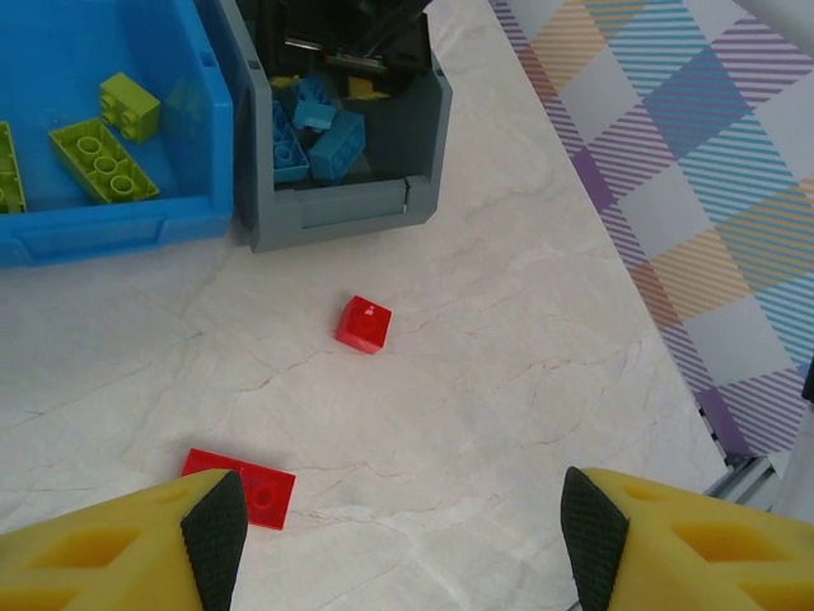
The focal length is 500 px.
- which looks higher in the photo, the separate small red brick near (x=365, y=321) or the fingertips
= the separate small red brick near (x=365, y=321)
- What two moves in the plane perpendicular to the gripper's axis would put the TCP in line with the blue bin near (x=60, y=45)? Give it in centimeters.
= left 24 / up 9
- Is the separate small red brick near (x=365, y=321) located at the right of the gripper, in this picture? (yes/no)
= no
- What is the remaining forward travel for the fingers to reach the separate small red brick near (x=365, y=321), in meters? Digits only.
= 0.26
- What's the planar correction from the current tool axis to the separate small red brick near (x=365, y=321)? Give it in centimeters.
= left 2 / down 10
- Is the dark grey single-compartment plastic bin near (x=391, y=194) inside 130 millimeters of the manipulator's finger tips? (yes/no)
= no
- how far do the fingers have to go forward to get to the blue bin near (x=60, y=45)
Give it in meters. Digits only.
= 0.34
